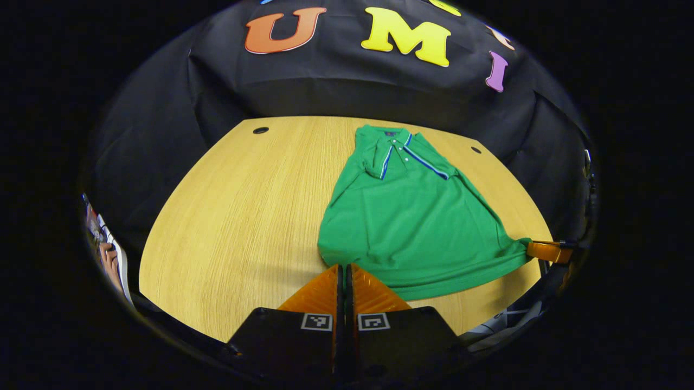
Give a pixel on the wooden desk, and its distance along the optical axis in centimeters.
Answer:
[244,216], 24.2 centimeters

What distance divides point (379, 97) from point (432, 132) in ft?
0.856

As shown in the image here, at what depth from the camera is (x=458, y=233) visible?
0.241 meters

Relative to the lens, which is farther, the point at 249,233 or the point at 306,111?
the point at 306,111

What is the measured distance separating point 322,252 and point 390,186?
18.1cm

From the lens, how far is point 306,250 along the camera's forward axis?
0.216m

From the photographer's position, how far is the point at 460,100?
0.480 meters

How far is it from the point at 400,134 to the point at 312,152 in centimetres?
28.5

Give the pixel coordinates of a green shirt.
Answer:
(412, 216)

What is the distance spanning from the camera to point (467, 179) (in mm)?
335

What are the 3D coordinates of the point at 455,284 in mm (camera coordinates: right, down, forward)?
(155, 139, 181)

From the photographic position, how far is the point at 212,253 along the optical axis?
0.185 m

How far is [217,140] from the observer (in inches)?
22.93

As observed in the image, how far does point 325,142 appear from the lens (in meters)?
0.426

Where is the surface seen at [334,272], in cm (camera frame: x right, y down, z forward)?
(-0.9, 7.1, 13.4)

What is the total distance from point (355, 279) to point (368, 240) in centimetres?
11.2

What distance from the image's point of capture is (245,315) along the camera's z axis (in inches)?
5.36

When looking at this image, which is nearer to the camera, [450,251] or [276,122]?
[450,251]

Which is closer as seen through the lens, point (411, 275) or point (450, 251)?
point (411, 275)
